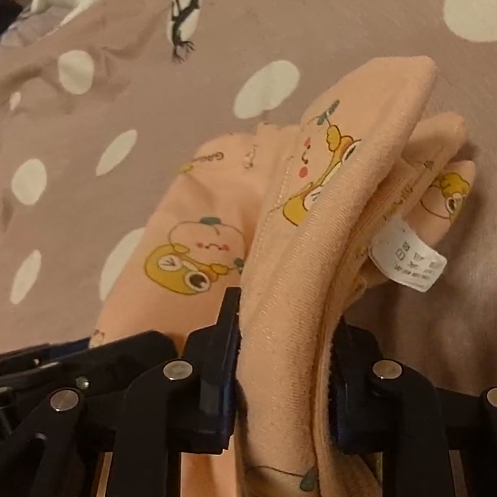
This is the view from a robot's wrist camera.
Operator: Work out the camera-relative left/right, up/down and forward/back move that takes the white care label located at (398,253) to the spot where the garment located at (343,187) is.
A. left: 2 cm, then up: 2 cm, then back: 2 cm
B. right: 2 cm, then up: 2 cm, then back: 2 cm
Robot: A.
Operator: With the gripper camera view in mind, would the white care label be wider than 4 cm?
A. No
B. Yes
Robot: A.
